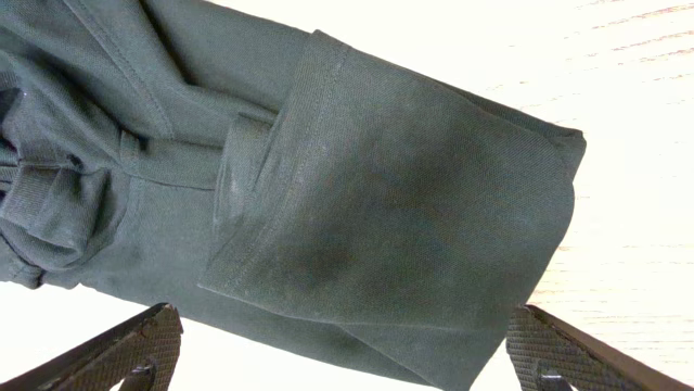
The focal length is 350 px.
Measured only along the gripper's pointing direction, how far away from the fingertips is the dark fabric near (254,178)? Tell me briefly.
Something like 10 cm.
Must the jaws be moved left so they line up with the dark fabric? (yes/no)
yes
